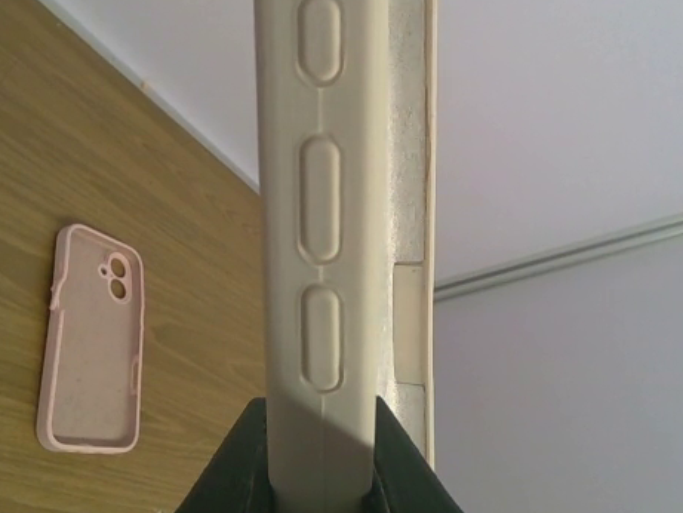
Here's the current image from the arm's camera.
The pink case at x=88, y=411, length end to end? Somewhere around 152 millimetres.
